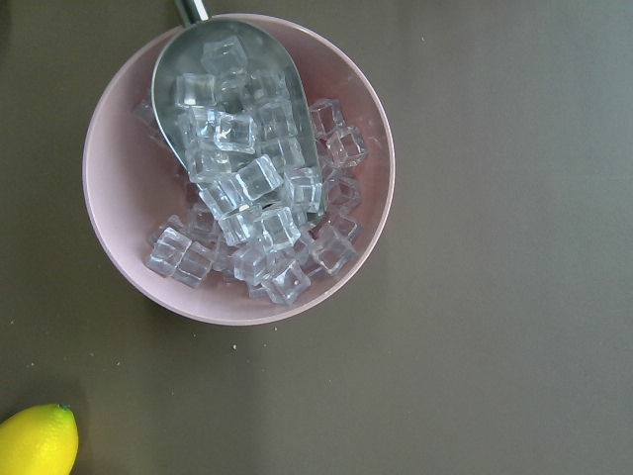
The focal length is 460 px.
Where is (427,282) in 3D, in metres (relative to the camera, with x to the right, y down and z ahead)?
(0.093, 0.039, 0.385)

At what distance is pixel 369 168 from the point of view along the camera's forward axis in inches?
13.06

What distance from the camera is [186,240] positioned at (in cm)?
32.5

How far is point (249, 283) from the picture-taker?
31.6 centimetres

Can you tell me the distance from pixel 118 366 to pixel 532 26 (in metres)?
0.46

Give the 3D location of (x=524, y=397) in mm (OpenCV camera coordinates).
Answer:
(173, 135, 381)

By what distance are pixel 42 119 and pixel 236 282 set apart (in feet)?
0.76

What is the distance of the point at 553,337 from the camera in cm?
38.3

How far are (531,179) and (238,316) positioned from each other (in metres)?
0.27

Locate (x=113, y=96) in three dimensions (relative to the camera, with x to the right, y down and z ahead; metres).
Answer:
(-0.134, -0.091, 0.299)

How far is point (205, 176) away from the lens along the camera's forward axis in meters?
0.30

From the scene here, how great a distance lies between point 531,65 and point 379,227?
22.5cm

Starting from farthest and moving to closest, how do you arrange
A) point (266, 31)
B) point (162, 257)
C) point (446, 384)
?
point (446, 384) → point (162, 257) → point (266, 31)

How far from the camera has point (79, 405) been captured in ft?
1.26

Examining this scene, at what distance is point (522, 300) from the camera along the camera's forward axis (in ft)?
1.26

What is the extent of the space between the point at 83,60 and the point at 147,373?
27.4 cm

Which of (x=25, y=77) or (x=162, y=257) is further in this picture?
(x=25, y=77)

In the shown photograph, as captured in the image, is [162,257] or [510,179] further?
[510,179]

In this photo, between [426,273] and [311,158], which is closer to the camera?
[311,158]

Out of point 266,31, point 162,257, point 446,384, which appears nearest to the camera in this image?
point 266,31

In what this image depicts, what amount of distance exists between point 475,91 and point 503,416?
0.28 metres

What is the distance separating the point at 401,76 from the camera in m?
0.39

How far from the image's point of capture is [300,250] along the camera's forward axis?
1.017 feet
